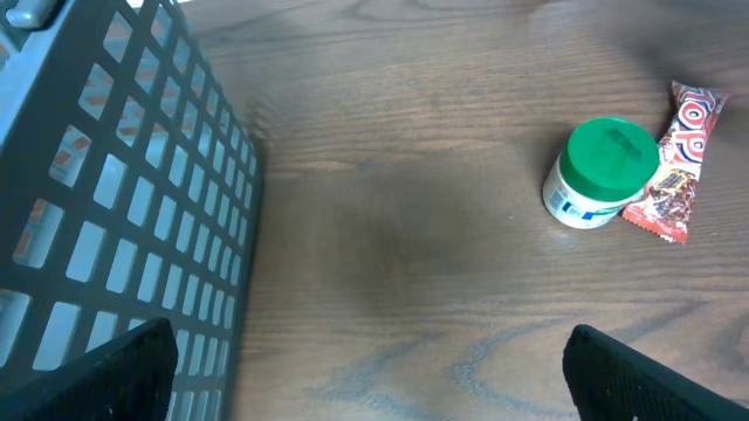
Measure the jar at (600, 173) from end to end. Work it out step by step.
Physical size ≈ 10.0 cm
Edges: (570, 226), (631, 122)
Apparent size = √((631 − 570)² + (226 − 122)²) = 121 px
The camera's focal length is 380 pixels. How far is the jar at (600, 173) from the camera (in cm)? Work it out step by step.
Depth = focal length × physical size ÷ apparent size = 380 × 10.0 ÷ 121 = 31.4 cm
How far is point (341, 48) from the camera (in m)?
0.492
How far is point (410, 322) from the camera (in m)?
0.342
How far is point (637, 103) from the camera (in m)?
0.400
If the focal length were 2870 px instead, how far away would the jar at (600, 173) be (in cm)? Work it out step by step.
Depth = focal length × physical size ÷ apparent size = 2870 × 10.0 ÷ 121 = 237.2 cm
